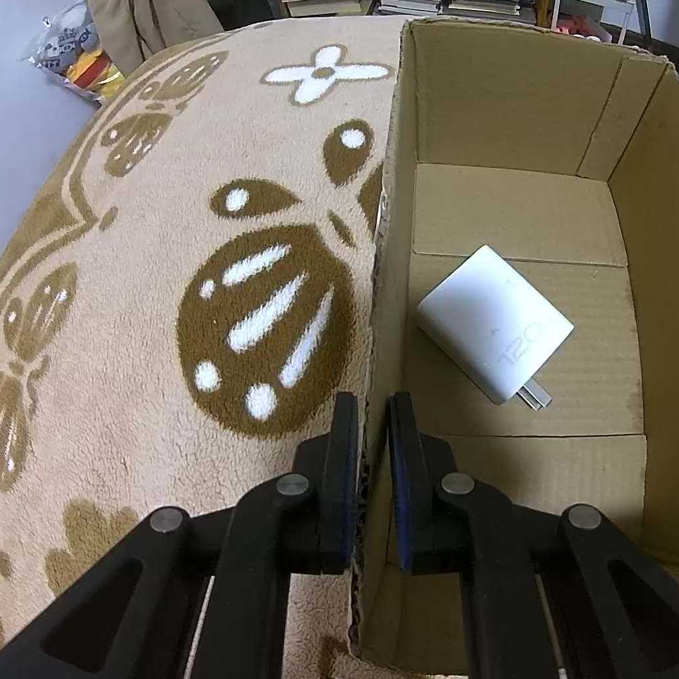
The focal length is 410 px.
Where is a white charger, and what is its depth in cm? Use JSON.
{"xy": [486, 316], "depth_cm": 18.4}
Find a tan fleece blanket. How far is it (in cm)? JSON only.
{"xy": [221, 194], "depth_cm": 26.5}
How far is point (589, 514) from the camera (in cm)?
6.4
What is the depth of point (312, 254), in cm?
23.5
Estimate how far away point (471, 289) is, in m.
0.19
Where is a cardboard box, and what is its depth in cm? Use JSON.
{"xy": [571, 154], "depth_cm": 22.2}
